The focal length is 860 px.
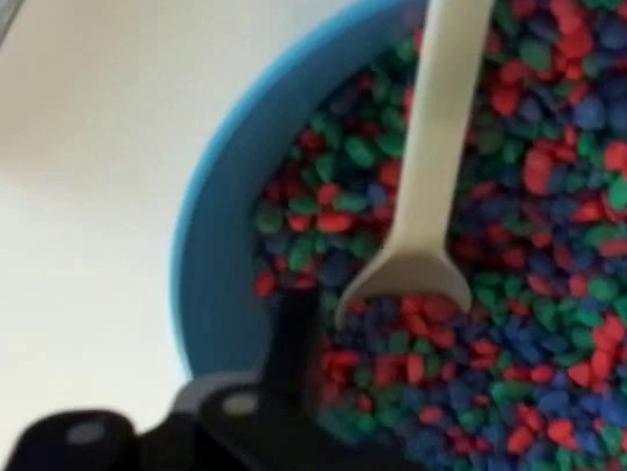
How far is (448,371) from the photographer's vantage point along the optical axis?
22.7 cm

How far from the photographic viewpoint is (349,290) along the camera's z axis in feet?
0.688

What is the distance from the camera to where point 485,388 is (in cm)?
22.6

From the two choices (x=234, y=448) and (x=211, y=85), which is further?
(x=211, y=85)

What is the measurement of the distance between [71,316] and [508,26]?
177 millimetres

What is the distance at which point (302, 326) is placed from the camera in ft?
0.463

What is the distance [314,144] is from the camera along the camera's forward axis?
0.195 meters

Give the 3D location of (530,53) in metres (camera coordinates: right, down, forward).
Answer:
(0.047, -0.039, 0.182)

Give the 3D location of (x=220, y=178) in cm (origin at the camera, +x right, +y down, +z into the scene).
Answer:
(-1.9, -1.2, 17.6)

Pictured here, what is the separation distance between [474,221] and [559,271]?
0.026m

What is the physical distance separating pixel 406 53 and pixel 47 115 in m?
0.114

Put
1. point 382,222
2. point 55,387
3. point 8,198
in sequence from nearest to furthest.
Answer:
point 382,222 < point 8,198 < point 55,387

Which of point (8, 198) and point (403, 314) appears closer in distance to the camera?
point (403, 314)

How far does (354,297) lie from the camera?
0.690 ft

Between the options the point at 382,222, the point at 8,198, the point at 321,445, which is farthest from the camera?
the point at 8,198

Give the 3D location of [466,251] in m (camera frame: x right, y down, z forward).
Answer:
(0.038, 0.004, 0.212)

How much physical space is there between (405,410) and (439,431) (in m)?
0.011

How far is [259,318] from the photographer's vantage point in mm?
211

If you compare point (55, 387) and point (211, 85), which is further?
point (55, 387)

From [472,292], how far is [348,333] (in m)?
0.034

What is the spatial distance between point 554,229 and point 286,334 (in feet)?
0.307

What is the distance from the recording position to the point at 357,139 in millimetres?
195

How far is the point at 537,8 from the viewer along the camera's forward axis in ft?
0.589
